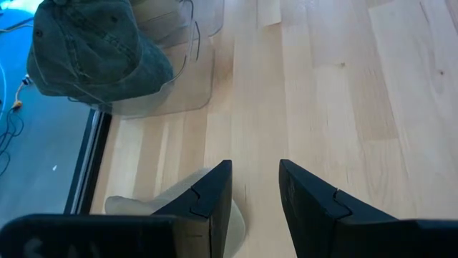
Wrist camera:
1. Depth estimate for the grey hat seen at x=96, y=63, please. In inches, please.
14.2 inches
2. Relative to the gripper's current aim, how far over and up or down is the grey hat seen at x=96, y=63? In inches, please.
8.8 inches left; 1.3 inches up
